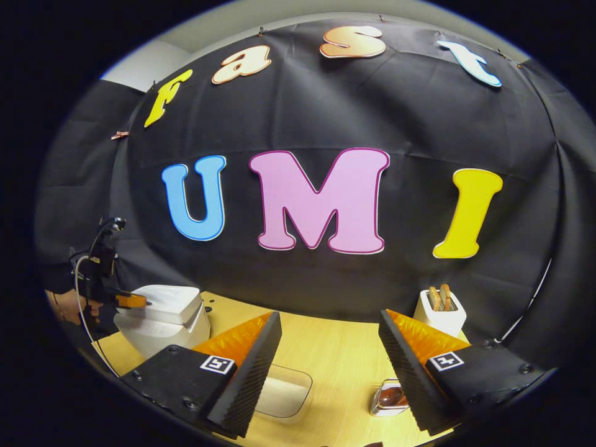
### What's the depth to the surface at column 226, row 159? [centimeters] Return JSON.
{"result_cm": 53.8}

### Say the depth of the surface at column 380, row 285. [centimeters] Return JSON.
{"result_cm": 54.3}

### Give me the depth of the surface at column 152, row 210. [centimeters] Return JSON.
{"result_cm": 68.6}

